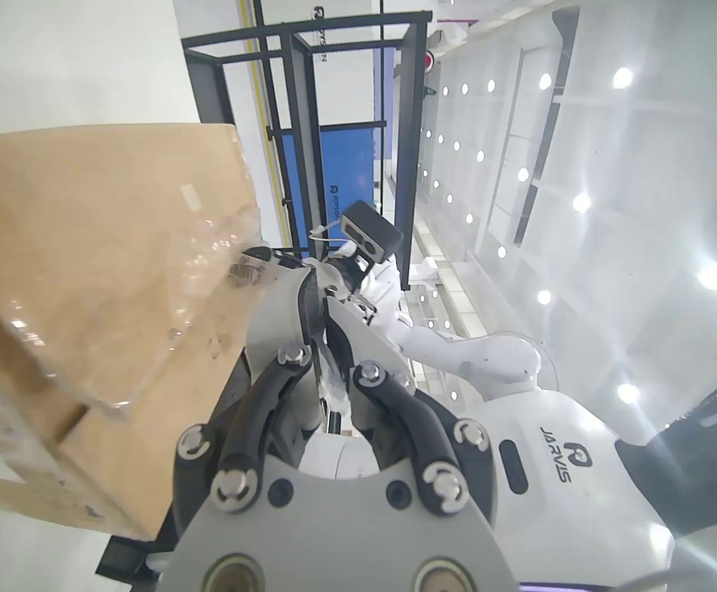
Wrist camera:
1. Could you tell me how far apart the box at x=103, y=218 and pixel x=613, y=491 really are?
roughly 547 mm
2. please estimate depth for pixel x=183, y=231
roughly 199 mm
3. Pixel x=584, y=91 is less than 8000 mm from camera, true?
yes
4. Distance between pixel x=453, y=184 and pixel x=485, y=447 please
roughly 6302 mm
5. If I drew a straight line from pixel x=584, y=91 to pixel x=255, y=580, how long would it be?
roughly 5049 mm
